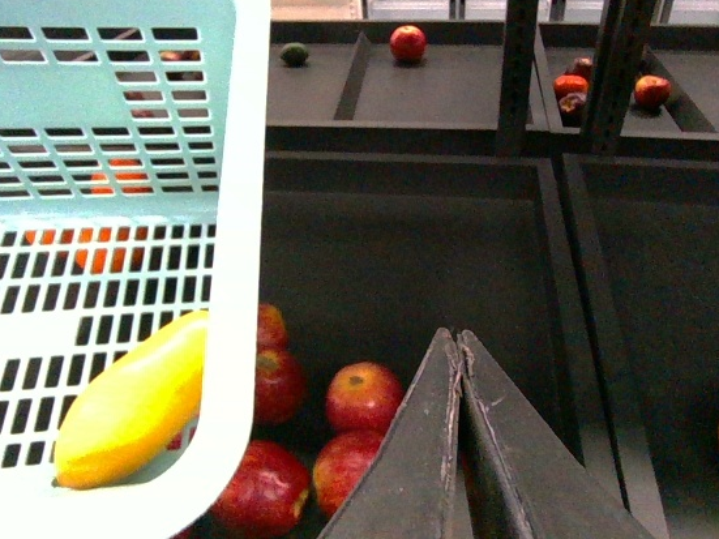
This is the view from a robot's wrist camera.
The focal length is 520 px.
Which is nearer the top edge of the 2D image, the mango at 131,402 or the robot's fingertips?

the robot's fingertips

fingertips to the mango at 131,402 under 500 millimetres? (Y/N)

Y

